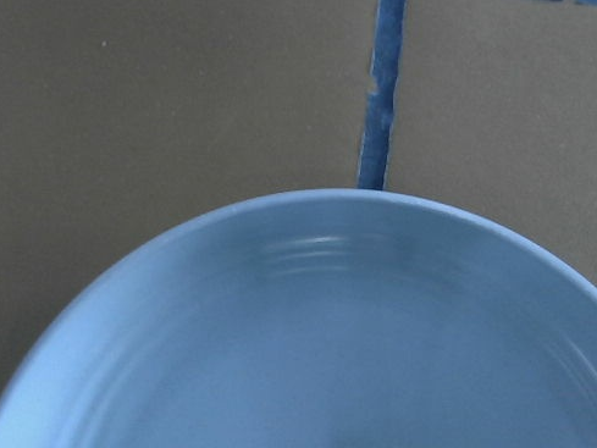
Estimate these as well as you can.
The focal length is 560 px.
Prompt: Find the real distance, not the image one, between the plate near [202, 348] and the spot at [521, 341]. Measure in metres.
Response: 0.098m

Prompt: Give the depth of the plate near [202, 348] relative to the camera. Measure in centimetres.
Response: 17.6cm

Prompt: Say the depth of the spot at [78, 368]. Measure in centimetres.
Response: 16.6cm

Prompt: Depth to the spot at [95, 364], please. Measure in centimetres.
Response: 16.8cm

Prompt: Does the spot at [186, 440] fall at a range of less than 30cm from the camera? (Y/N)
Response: Y

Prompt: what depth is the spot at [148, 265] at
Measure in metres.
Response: 0.164m

